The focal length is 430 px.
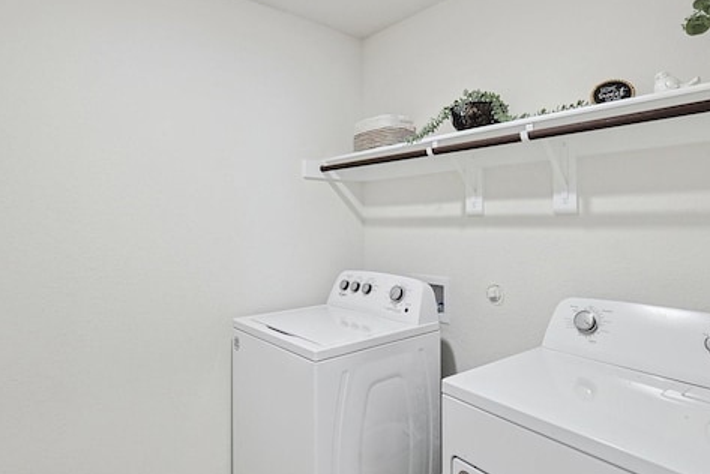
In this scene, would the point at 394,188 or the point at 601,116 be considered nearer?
the point at 601,116

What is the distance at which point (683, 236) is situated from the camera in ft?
4.23

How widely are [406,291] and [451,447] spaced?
0.80 meters

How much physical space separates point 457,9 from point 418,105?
1.52 feet

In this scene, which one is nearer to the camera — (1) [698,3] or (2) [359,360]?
(1) [698,3]

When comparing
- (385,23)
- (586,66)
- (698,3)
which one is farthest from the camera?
(385,23)

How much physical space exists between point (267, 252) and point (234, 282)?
213 millimetres

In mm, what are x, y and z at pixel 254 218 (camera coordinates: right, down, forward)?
(-470, -90, 2077)

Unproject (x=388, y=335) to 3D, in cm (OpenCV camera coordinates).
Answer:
(13, 37, 165)

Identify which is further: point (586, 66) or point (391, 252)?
point (391, 252)

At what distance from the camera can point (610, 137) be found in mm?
1357

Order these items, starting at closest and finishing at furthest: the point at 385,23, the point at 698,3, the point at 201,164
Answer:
the point at 698,3 → the point at 201,164 → the point at 385,23

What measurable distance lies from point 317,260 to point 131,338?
35.7 inches

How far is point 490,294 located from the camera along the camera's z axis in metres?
1.82

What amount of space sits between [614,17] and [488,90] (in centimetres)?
53

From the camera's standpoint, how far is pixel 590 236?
1506mm

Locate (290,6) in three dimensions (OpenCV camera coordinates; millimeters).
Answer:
(-310, -1126, 2114)

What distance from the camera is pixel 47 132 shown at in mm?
1587

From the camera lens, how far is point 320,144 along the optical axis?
7.61 ft

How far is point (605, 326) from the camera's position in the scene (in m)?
1.30

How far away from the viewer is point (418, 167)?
208 centimetres

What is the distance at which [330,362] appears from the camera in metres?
1.49

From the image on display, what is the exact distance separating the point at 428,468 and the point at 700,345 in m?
1.14
